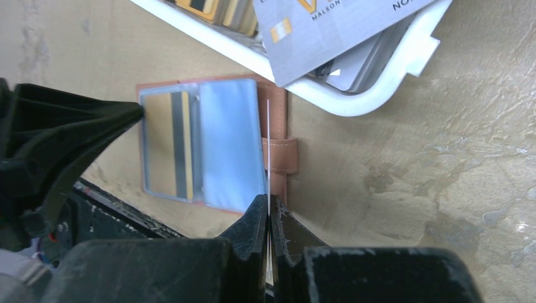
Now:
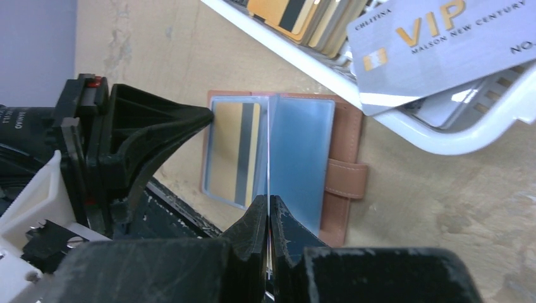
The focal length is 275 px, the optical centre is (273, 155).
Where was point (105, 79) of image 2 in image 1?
[4, 79]
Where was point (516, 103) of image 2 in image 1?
[405, 57]
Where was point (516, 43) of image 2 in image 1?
[396, 0]
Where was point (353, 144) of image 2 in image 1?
[281, 121]
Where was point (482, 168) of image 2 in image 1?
[396, 127]
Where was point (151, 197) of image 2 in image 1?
[95, 207]
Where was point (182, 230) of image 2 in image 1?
[132, 235]
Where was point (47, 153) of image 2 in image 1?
out of view
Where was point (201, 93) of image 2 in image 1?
[130, 89]
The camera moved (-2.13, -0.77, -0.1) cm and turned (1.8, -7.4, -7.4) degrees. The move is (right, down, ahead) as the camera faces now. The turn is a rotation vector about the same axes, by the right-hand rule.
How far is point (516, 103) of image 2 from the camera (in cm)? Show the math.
Same point in image 1: (405, 57)
Lens distortion: small
Corrected for the turn = (405, 57) rotated by (-1.8, 7.4, 7.4) degrees = (462, 81)
Parallax in x = 462 - 516 = -54 px
Pixels from centre = 462 - 273 = 189 px
Depth = (focal length * move right - pixels from centre * move ahead) / parallax = (275 * (-2.13) - 189 * (-0.1)) / (-54) = (-585.75 - (-18.9)) / (-54) = -566.85 / (-54) = 10.5 cm
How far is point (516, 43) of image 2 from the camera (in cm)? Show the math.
Same point in image 1: (396, 0)
Lens distortion: small
Corrected for the turn = (396, 0) rotated by (-1.8, 7.4, 7.4) degrees = (459, 20)
Parallax in x = 459 - 516 = -57 px
Pixels from centre = 459 - 273 = 186 px
Depth = (focal length * move right - pixels from centre * move ahead) / parallax = (275 * (-2.13) - 186 * (-0.1)) / (-57) = (-585.75 - (-18.6)) / (-57) = -567.15 / (-57) = 9.9 cm
